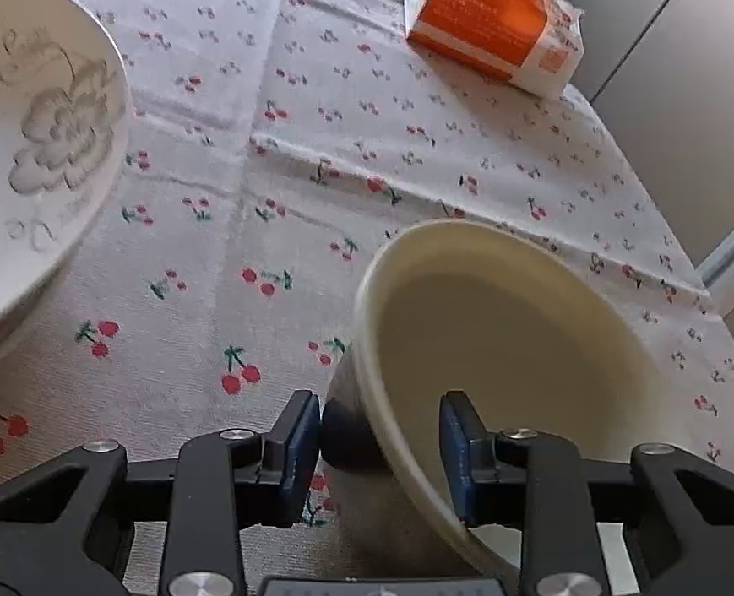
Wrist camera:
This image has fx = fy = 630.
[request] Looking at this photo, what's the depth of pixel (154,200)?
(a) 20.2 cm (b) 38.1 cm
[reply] a
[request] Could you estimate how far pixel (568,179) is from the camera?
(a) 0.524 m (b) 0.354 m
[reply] b
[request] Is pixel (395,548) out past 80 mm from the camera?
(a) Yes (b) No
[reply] a
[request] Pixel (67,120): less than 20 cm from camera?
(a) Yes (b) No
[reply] a
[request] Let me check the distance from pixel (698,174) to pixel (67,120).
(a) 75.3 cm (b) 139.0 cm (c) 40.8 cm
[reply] a
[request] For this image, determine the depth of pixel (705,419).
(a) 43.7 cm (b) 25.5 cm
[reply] b
